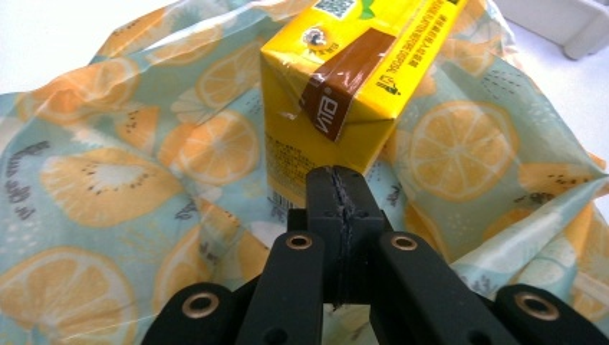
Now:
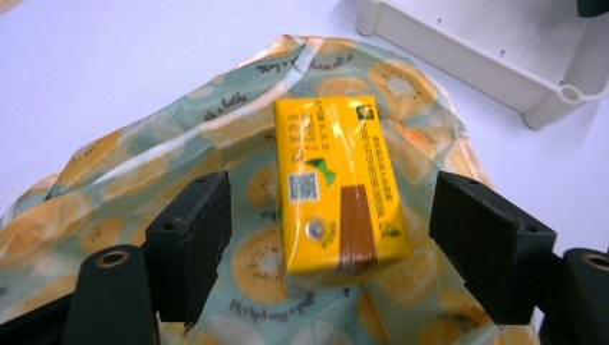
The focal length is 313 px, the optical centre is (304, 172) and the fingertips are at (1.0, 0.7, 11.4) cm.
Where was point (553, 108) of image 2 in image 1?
[597, 33]
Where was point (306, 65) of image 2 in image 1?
out of view
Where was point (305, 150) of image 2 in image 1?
out of view
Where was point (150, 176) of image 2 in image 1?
[201, 42]
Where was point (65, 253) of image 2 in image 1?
[103, 131]
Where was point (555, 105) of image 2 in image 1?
[599, 30]
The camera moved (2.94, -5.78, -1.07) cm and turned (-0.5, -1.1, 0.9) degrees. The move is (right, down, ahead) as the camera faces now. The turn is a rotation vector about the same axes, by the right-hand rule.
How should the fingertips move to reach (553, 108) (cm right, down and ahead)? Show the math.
Match in image 1: (597, 33)
Lens distortion: small
With the camera's turn undone = (597, 33) rotated by (0.5, 1.1, -0.9) degrees = (607, 22)
Shift in y = 22 - 108 = -86 px
Pixels from centre = 22 - 172 = -150 px
Depth = (focal length * move down - pixels from centre * move ahead) / shift = (313 * (-5.78) - (-150) * (-1.07)) / (-86) = (-1809.14 - 160.5) / (-86) = -1969.64 / (-86) = 22.9 cm
Right of the camera ~ 18.4 cm
Down from the camera ~ -4.8 cm
Offset = (right, down, depth) - fingertips = (18.4, -4.8, 22.9) - (1.0, 0.7, 11.4) = (17.4, -5.5, 11.5) cm
Would closing now pinch that exact spot? no
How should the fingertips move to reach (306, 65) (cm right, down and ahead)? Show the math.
Match in image 1: out of view, so can't triangulate
Depth by eye ~ 17.6 cm
Right of the camera = (x - centre x) * depth / focal length = (306 - 304) * 17.6 / 313 = 0.1 cm
Down from the camera = (y - centre y) * depth / focal length = (65 - 172) * 17.6 / 313 = -6.0 cm
Offset = (right, down, depth) - fingertips = (0.1, -6.0, 17.6) - (1.0, 0.7, 11.4) = (-0.9, -6.7, 6.2) cm
Would closing now pinch that exact spot? no
